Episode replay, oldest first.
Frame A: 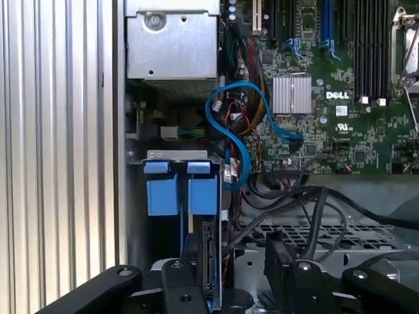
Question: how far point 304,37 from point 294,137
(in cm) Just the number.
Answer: 11.7

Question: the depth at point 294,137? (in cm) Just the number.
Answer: 34.9

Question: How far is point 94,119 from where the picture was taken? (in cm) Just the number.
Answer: 37.0

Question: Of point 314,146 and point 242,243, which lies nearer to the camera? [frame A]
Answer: point 242,243

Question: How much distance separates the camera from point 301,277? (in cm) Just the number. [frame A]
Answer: 10.2

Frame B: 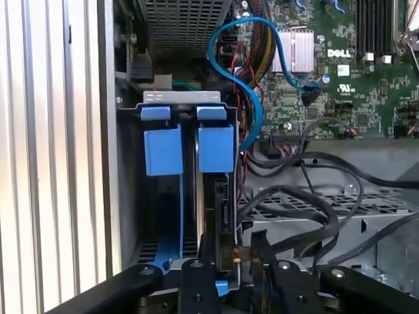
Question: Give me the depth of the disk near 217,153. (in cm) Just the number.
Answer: 17.7

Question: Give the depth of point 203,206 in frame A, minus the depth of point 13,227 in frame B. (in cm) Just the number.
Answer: -8.3

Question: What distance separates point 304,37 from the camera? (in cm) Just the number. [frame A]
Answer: 35.0

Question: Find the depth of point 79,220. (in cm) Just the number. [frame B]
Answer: 31.4

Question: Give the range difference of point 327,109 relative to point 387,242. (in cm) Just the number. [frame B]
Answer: 8.5

